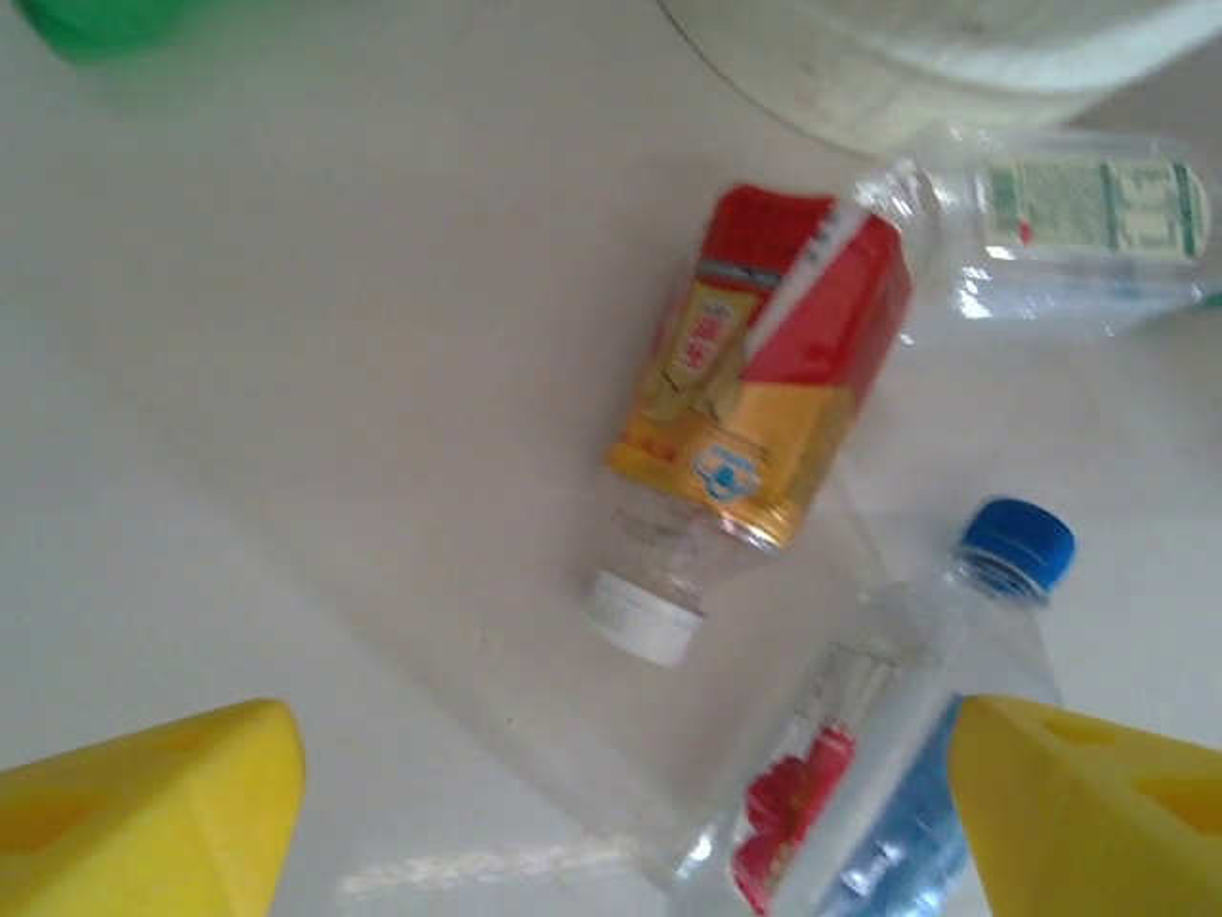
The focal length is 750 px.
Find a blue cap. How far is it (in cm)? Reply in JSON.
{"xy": [1020, 535], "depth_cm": 22.6}
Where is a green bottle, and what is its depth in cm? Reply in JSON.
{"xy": [90, 37], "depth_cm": 23.0}
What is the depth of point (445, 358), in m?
0.24
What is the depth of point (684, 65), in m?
0.27
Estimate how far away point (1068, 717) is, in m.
0.08
